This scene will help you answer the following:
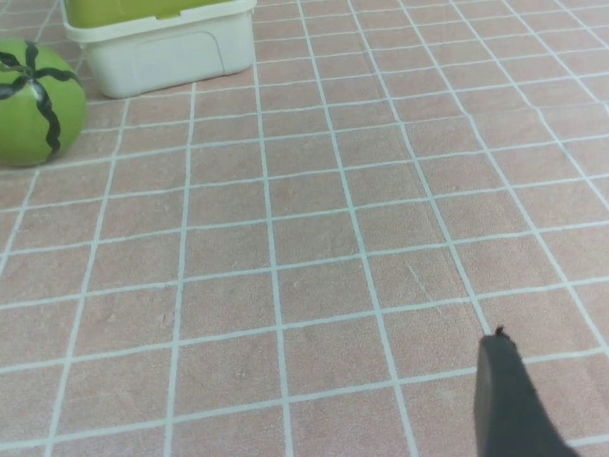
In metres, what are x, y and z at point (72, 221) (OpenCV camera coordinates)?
(-0.131, -0.004, 0.339)

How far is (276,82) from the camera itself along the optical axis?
0.449m

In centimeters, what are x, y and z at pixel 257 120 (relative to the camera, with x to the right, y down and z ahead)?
(-3.2, -7.5, 40.7)

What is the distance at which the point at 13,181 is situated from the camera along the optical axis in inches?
14.84

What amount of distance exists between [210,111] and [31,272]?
0.172 meters

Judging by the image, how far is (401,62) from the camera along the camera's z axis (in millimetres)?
454

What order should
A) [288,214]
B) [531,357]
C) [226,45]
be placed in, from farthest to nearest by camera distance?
[226,45] > [288,214] > [531,357]

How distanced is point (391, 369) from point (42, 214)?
0.743 ft

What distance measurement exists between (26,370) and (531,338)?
8.64 inches

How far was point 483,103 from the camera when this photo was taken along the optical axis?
392mm

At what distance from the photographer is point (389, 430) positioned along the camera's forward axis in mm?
218

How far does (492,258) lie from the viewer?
281mm

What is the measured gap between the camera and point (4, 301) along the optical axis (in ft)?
0.971

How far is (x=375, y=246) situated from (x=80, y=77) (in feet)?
0.981

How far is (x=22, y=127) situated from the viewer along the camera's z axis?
345mm

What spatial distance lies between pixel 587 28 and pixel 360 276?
0.322 m

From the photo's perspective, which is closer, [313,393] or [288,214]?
[313,393]

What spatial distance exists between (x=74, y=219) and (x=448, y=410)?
23.5 centimetres

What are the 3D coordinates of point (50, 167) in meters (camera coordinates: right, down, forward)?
(-0.162, -0.039, 0.384)

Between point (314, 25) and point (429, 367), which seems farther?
point (314, 25)

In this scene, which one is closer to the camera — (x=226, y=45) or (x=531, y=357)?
(x=531, y=357)

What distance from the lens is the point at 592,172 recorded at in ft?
1.043

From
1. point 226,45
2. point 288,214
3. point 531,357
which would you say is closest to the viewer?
point 531,357
